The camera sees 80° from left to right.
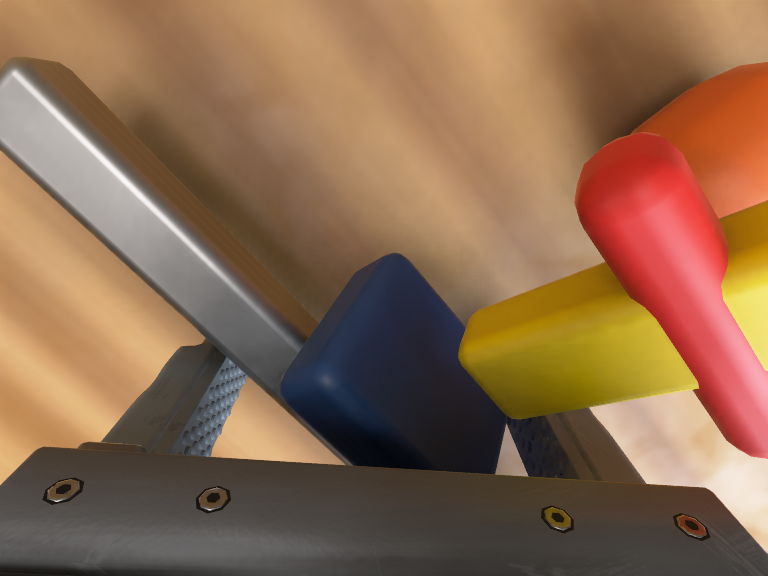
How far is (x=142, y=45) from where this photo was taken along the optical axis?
0.128 m

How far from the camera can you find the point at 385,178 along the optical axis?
5.60 inches

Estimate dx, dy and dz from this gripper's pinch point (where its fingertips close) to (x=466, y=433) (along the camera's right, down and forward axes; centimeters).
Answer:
(2.2, 1.4, -5.8)

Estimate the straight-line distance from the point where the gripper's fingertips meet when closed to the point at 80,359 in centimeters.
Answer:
10.6

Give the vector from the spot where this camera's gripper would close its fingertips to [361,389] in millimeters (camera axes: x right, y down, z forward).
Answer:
(-1, 0, -75)

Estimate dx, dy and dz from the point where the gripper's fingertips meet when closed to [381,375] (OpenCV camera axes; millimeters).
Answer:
(3, -2, -70)

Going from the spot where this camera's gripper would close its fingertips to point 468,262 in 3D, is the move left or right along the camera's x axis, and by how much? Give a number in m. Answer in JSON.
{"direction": "right", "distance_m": 0.032}

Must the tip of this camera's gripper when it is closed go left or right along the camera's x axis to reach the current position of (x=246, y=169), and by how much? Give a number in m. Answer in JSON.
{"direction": "left", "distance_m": 0.039}

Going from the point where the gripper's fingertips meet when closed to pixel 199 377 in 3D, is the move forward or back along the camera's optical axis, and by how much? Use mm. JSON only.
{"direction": "back", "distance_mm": 48}

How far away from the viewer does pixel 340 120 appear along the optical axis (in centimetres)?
13.6

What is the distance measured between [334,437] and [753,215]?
0.080 meters

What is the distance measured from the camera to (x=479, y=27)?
0.128 metres

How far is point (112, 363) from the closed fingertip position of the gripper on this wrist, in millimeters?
95

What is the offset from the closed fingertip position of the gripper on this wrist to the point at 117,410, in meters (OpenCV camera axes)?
(-0.097, 0.026, 0.008)

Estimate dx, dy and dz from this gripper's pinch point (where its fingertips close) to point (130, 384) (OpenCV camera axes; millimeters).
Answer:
(-90, 16, 4)

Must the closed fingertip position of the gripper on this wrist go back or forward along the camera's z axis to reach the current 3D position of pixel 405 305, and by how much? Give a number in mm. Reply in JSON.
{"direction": "back", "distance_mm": 58}

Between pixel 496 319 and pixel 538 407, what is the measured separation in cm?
1.9

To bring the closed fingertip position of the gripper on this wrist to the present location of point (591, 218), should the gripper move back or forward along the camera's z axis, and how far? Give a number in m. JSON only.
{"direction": "back", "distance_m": 0.102}

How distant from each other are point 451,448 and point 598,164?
0.065 metres

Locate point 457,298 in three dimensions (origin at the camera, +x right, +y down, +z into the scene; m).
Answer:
(0.025, 0.004, 0.157)
